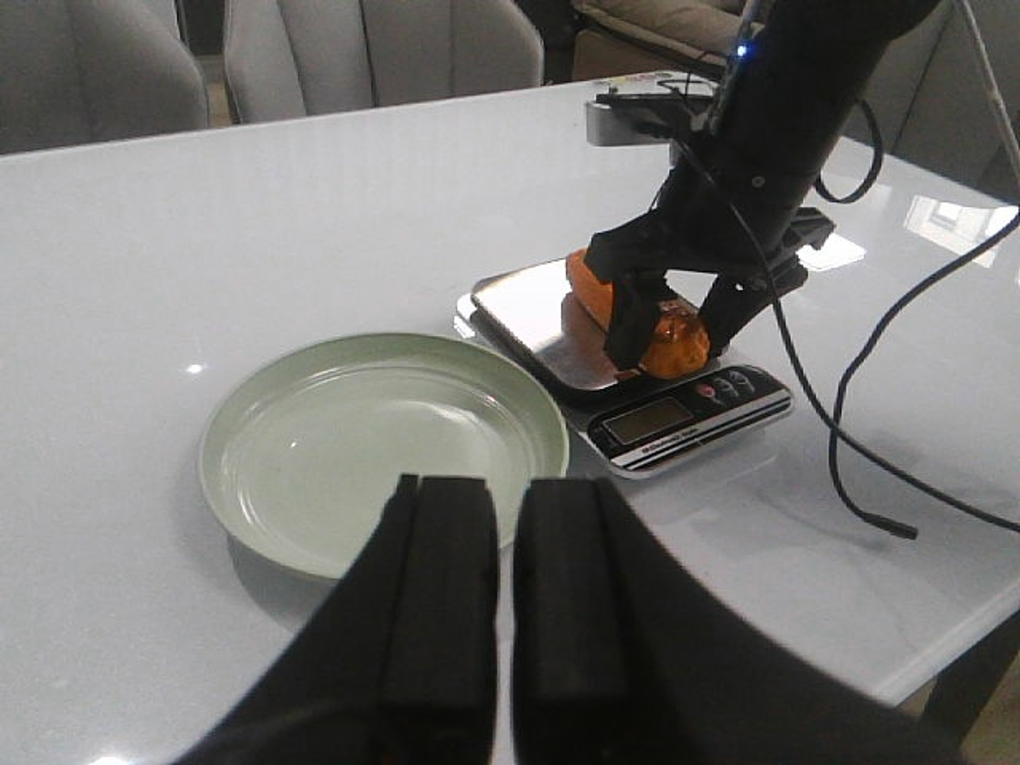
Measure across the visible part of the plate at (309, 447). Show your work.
Physical span ≈ 19.4 cm
Edge pixels: (203, 485), (559, 413)
Span in pixels = √((559 − 203)² + (485 − 413)²) = 363 px
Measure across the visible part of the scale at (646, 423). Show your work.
Physical span ≈ 20.3 cm
Edge pixels: (463, 297), (726, 441)
Span in pixels = √((726 − 463)² + (441 − 297)²) = 300 px
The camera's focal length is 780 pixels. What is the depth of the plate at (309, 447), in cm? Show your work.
Depth = focal length × physical span ÷ span in pixels = 780 × 19.4 ÷ 363 = 41.7 cm
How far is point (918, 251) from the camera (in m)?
0.73
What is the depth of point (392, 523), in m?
0.10
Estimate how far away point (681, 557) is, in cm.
41.4
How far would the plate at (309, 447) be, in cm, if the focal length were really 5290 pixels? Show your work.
Depth = focal length × physical span ÷ span in pixels = 5290 × 19.4 ÷ 363 = 282.7 cm
